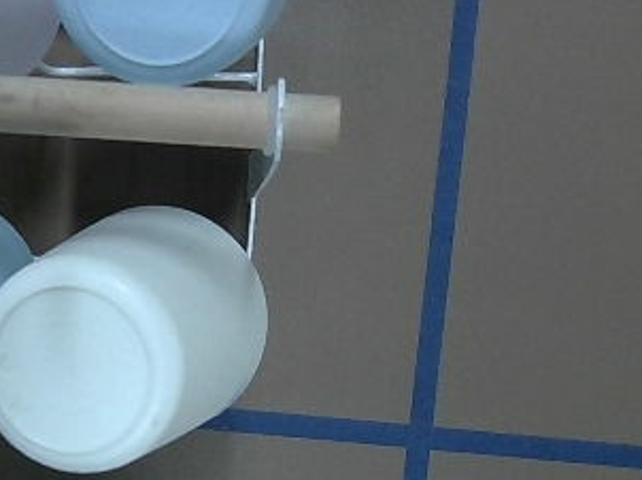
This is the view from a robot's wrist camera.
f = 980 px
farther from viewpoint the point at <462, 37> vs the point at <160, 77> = point at <462, 37>
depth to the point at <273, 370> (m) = 0.41
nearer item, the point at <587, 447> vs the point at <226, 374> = point at <226, 374>
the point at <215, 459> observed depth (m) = 0.41
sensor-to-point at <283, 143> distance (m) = 0.24
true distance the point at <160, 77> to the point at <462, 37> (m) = 0.20
